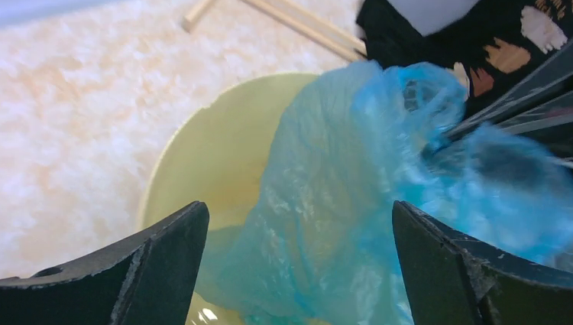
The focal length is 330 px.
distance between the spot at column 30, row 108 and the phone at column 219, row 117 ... not in frame
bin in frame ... yes
